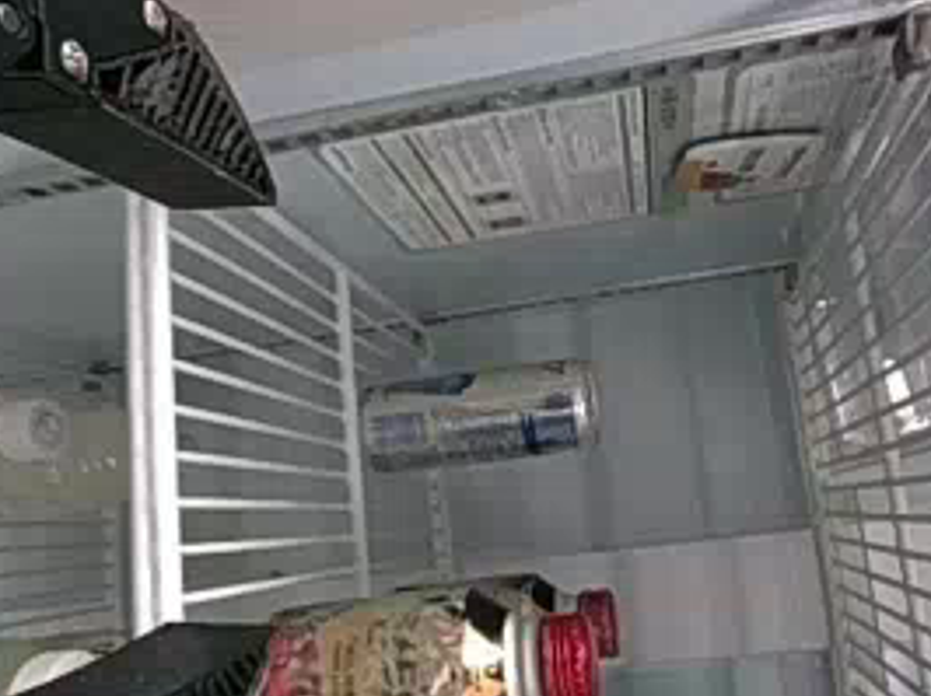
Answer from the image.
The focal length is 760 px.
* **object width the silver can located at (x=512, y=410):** 2.0 in
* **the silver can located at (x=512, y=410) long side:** 5.1 in
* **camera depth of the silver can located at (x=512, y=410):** 16.3 in
